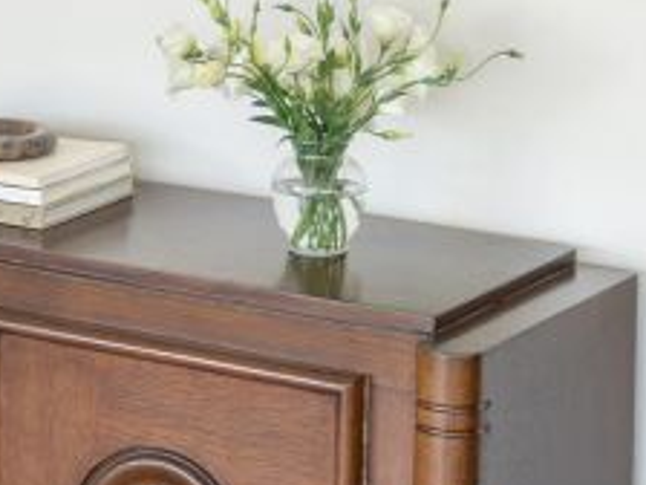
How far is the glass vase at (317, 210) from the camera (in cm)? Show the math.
Edge pixels: (317, 153), (317, 259)
Physical size ≈ 10.5 cm
Size in the image = 259 - 153 = 106 px
Focal length ≈ 2940 px
Distance from the camera = focal length × physical size / size in the image = 2940 × 10.5 / 106 = 291.2 cm
